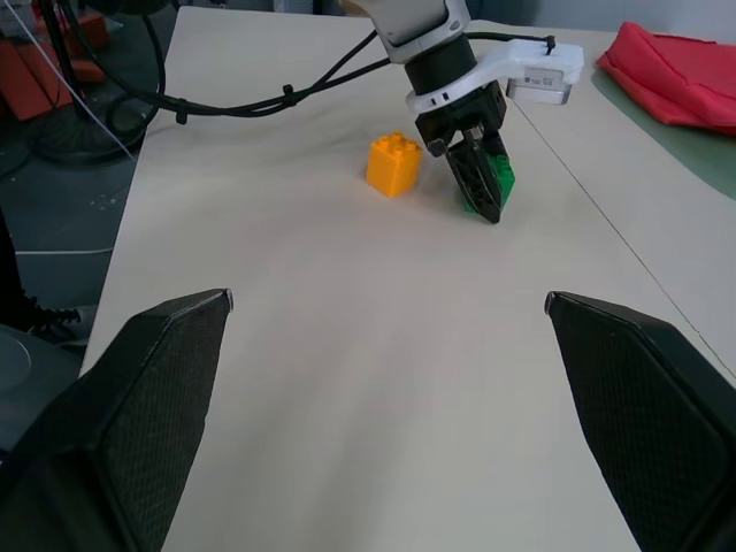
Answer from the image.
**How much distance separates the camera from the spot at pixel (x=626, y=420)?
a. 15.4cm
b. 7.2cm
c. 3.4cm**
b.

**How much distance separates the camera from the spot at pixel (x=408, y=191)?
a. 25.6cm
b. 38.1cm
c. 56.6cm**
b.

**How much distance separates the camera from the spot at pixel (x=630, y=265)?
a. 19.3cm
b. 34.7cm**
b.

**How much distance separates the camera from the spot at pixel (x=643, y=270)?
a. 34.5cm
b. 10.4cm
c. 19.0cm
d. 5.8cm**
a.

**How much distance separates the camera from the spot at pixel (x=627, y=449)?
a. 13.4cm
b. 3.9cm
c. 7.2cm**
c.

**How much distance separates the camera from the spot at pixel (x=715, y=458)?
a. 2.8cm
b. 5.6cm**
b.

